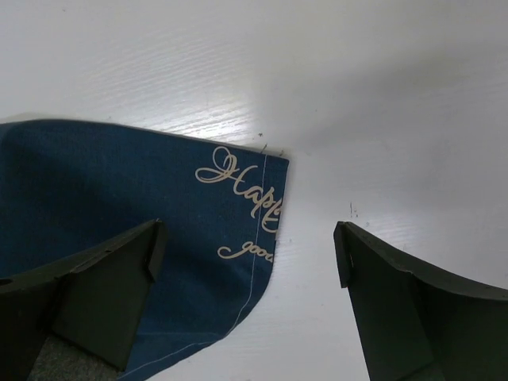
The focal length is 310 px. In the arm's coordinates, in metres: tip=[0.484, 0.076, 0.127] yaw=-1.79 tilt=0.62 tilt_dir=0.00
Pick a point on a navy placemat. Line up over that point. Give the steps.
Navy placemat: at (82, 182)
Where the gripper would land: (274, 177)
Offset right in the picture ≈ -0.169 m
Offset up in the picture ≈ -0.009 m
Picture right, in the arm's axes = (cos(yaw), sin(yaw)) = (cos(-1.79), sin(-1.79)) = (-0.217, -0.976)
Picture up, in the arm's axes = (-sin(yaw), cos(yaw)) = (0.976, -0.217)
Move = offset right × picture right + offset up × picture up = -0.169 × (-0.217, -0.976) + (-0.009) × (0.976, -0.217) = (0.028, 0.167) m
Goal = tip + move = (0.484, 0.076) + (0.028, 0.167) = (0.512, 0.243) m
Distance to move = √(0.028² + 0.167²) = 0.169 m
Lined up to begin with (within 0.02 m)? 0.169 ≥ 0.02, so no
